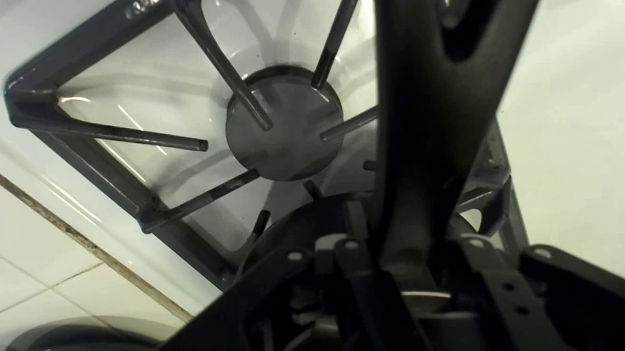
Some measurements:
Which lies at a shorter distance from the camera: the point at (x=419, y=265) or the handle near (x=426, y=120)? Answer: The handle near (x=426, y=120)
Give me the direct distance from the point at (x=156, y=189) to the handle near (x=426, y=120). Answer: Around 25.5 centimeters
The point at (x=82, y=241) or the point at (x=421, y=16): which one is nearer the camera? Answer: The point at (x=421, y=16)
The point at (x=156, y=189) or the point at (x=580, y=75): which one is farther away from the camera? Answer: The point at (x=156, y=189)
